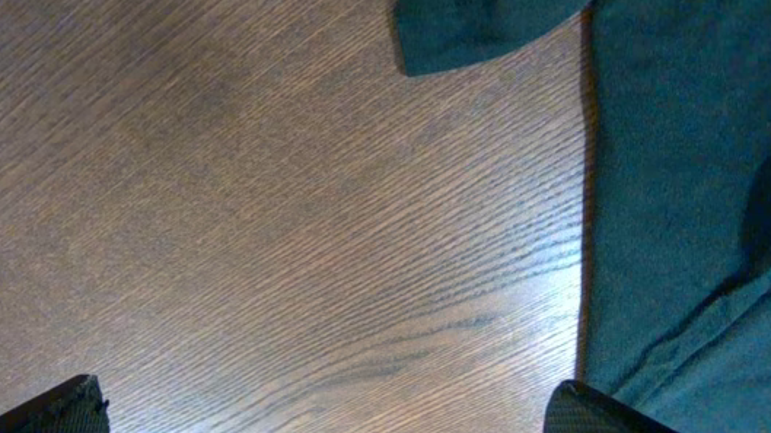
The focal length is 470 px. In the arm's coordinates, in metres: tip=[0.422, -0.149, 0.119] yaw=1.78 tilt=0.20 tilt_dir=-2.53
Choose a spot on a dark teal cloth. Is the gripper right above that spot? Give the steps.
Dark teal cloth: at (694, 231)
Where the gripper would land: (348, 239)
Gap right in the image ≈ 0.148 m
Gap up in the image ≈ 0.008 m
Image right, in the arm's axes = (cos(yaw), sin(yaw)) = (cos(1.78), sin(1.78)) = (-0.208, 0.978)
Image up, in the arm's axes = (-sin(yaw), cos(yaw)) = (-0.978, -0.208)
Move = gap right * image right + gap up * image up = 0.148 * (-0.208, 0.978) + 0.008 * (-0.978, -0.208) = (-0.039, 0.143) m
Target = tip + move = (0.422, -0.149) + (-0.039, 0.143) = (0.383, -0.006) m
Length of the move = sqrt((-0.039)^2 + 0.143^2) = 0.148 m
Lined up (within 0.02 m)? 0.148 >= 0.02, so no
